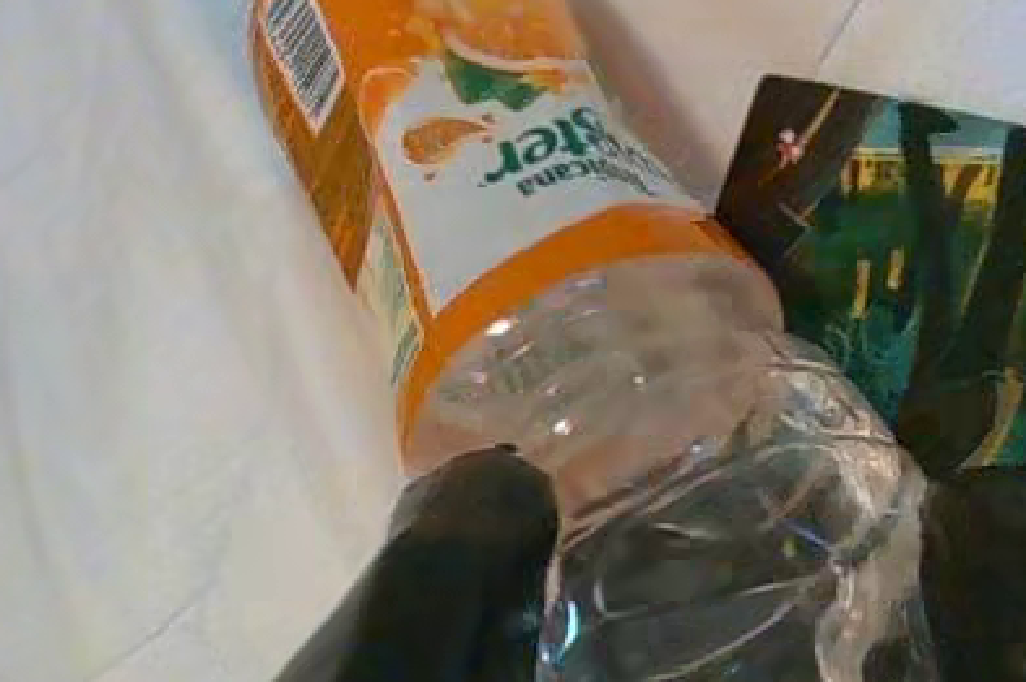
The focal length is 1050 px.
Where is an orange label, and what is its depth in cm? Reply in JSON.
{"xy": [472, 173], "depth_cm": 14.8}
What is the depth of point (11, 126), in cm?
30.8
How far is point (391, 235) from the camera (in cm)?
15.3
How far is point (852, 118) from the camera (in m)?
0.162
